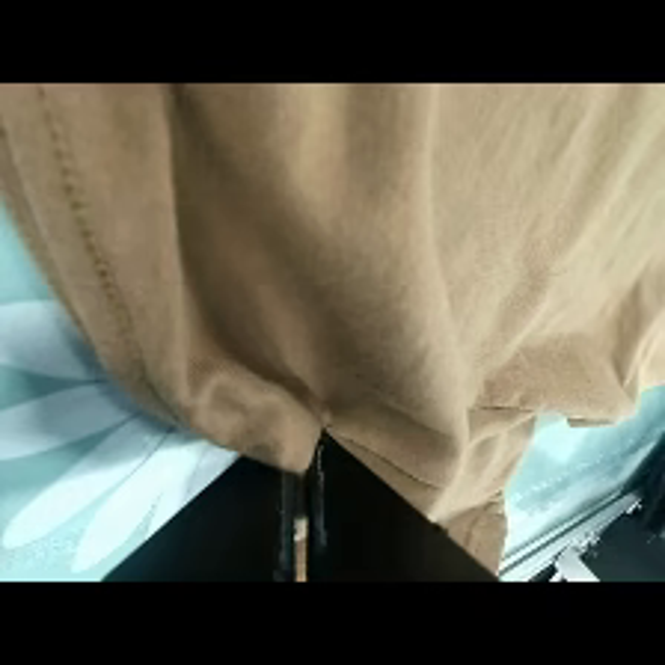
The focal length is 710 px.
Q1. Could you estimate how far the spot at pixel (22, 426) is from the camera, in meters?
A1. The z-distance from the camera to the spot at pixel (22, 426) is 0.119 m.

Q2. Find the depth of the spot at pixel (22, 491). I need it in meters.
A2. The camera is separated from the spot at pixel (22, 491) by 0.127 m.

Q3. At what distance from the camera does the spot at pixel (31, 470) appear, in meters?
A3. The spot at pixel (31, 470) sits 0.126 m from the camera.

